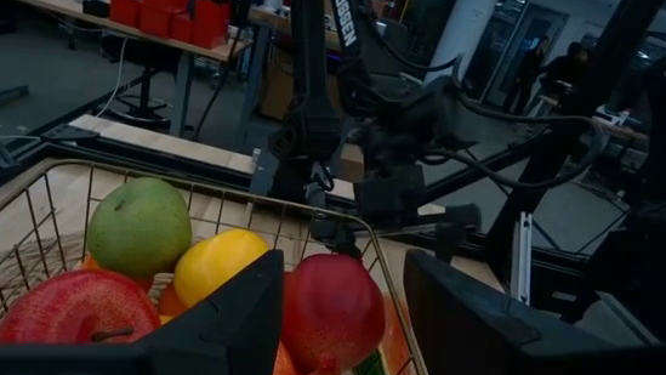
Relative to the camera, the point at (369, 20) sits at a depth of 19.3 inches.
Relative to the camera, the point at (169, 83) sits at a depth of 131.5 inches.
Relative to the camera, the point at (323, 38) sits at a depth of 22.2 inches.
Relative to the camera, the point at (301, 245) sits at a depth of 21.9 inches.
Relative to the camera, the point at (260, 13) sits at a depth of 83.5 inches.
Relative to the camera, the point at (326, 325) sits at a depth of 9.8 inches.
